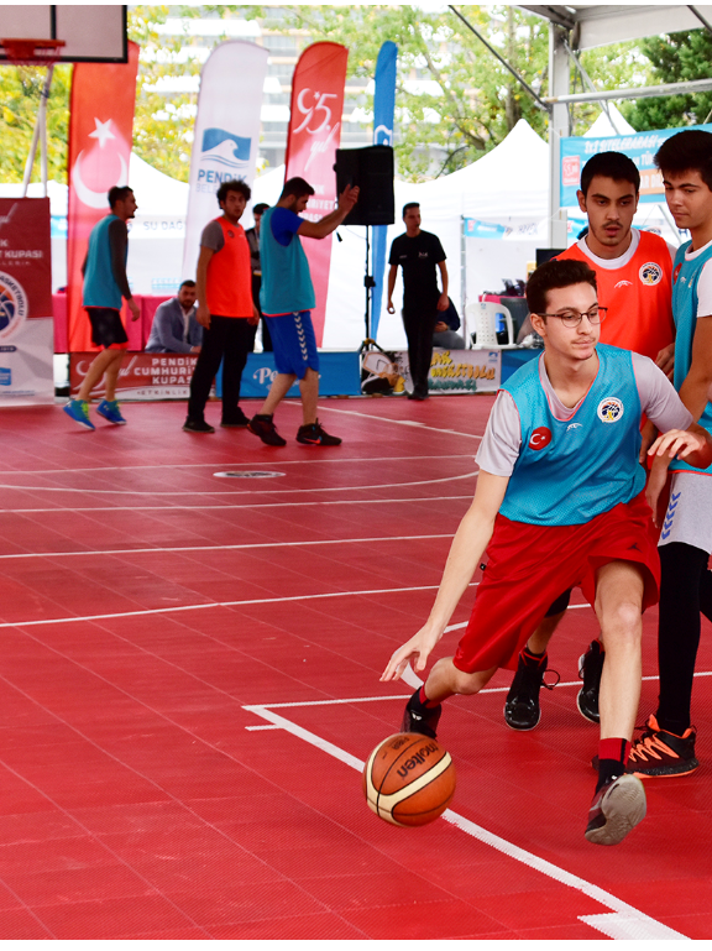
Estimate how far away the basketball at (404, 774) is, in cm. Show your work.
Opposite edges: (410, 732), (410, 826)
True span: about 24.9 cm
Span in pixels = 826 - 732 = 94 px
Focal length: about 1570 px
Distance = focal length * true span / span in pixels = 1570 * 24.9 / 94 = 415.9 cm
